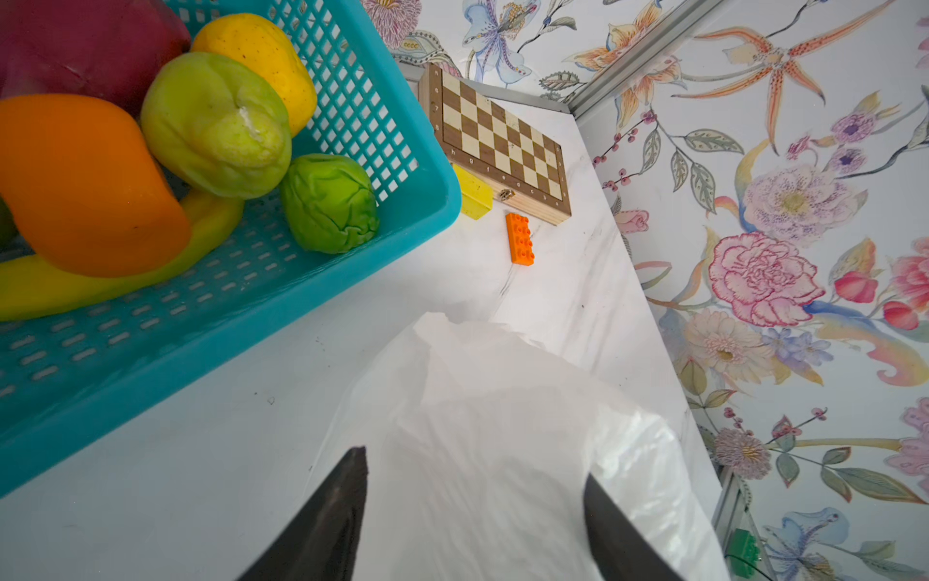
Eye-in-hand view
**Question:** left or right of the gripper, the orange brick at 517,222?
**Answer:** Right.

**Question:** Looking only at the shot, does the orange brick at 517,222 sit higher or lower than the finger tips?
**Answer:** Higher.

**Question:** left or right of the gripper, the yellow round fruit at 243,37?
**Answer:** Left.

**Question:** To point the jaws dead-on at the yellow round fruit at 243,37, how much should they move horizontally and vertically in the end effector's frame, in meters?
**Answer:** 0.134 meters left; 0.125 meters up.

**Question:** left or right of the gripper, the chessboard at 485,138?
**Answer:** Right.

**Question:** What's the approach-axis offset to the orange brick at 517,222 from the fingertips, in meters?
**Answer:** Approx. 0.354 meters.

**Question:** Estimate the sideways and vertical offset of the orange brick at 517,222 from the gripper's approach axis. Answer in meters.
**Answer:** 0.082 meters right; 0.039 meters down.

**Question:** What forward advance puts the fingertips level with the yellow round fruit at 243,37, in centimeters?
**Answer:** Approx. 18.9 centimeters.

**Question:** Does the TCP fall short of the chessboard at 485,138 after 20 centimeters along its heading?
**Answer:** Yes.

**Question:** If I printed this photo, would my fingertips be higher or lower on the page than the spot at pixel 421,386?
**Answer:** Lower.

